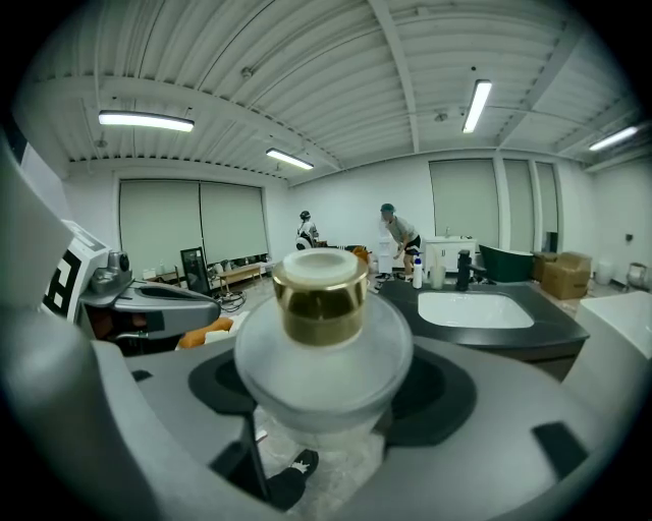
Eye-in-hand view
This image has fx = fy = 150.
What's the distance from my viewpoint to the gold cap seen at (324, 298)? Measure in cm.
From the lens, the gold cap seen at (324, 298) is about 6 cm away.
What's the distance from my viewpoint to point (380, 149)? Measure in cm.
From the lens, point (380, 149) is about 265 cm away.
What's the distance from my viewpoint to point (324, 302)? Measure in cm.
From the lens, point (324, 302) is about 6 cm away.
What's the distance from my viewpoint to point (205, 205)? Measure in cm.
From the lens, point (205, 205) is about 261 cm away.
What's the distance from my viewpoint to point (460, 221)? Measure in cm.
From the lens, point (460, 221) is about 238 cm away.
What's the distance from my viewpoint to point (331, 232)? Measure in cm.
From the lens, point (331, 232) is about 387 cm away.
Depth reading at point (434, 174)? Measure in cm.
Point (434, 174) has a depth from the camera of 246 cm.
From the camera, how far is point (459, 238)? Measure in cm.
Measured from the camera, point (459, 238) is 226 cm away.
